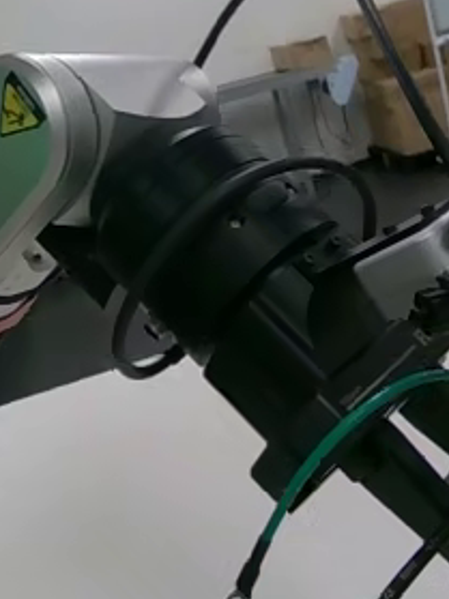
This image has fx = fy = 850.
**How much distance separates the camera from point (327, 331)?**
Approximately 0.33 meters.

**Depth to point (327, 44), please.**
Approximately 4.81 meters.

**What depth does the camera see point (424, 22) at?**
Approximately 4.70 meters.

**distance camera point (22, 351)**
Approximately 3.94 meters.

**Point (80, 112) is it farther from camera than point (422, 202)? Yes or no?**
No.

